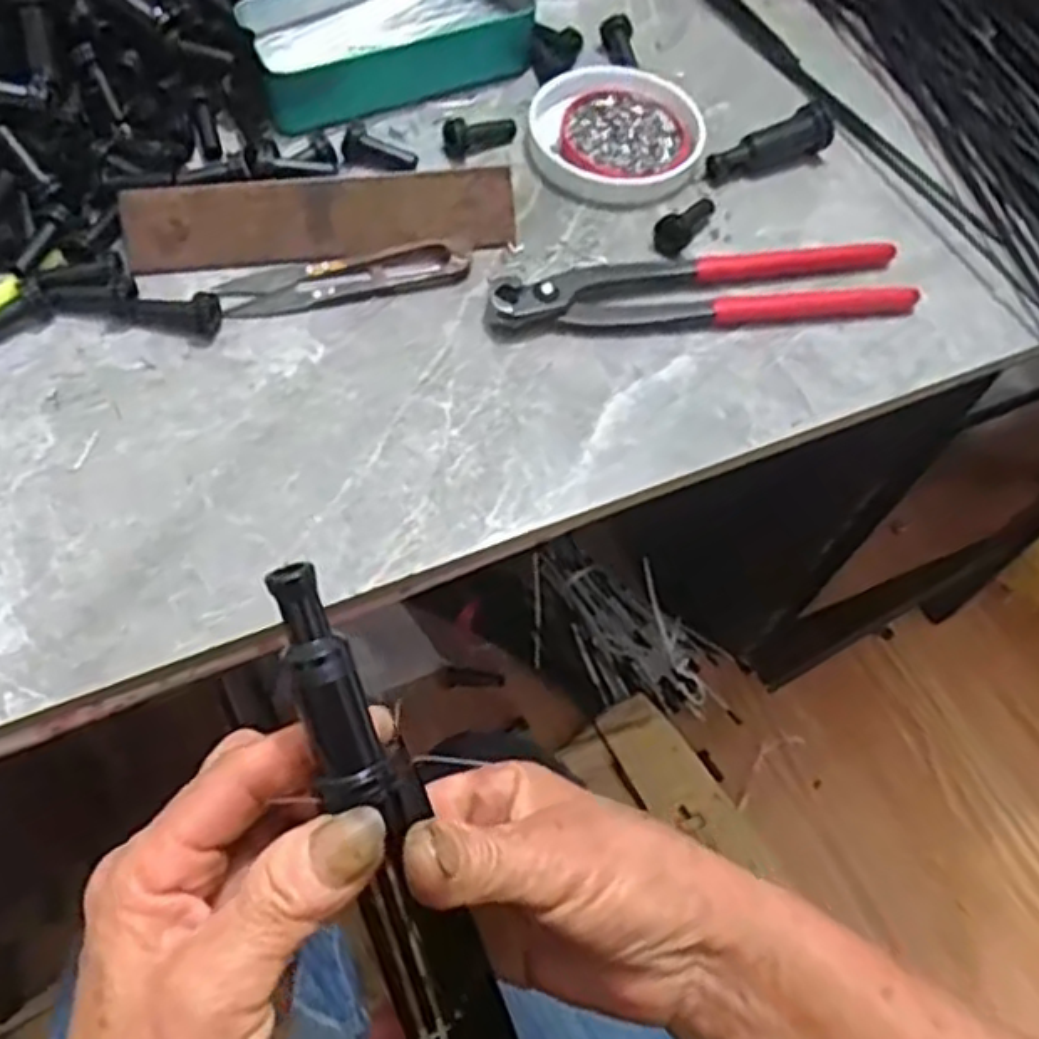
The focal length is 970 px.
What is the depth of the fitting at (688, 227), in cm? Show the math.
Opposite edges: (708, 197), (655, 251)
True size ≈ 3.6 cm
Size in the image = √((708 - 655)² + (251 - 197)²) = 76 px
Distance = focal length × true size / size in the image = 970 × 3.6 / 76 = 45.9 cm
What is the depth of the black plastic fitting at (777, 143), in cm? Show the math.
Opposite edges: (710, 185), (833, 118)
True size ≈ 7.1 cm
Size in the image = √((833 - 710)² + (185 - 118)²) = 140 px
Distance = focal length × true size / size in the image = 970 × 7.1 / 140 = 49.2 cm
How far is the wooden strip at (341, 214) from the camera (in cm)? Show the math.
Opposite edges: (121, 237), (515, 209)
True size ≈ 18.5 cm
Size in the image = √((515 - 121)² + (237 - 209)²) = 395 px
Distance = focal length × true size / size in the image = 970 × 18.5 / 395 = 45.4 cm
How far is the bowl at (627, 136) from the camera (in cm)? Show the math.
Opposite edges: (526, 136), (707, 136)
True size ≈ 9.4 cm
Size in the image = 707 - 526 = 181 px
Distance = focal length × true size / size in the image = 970 × 9.4 / 181 = 50.4 cm
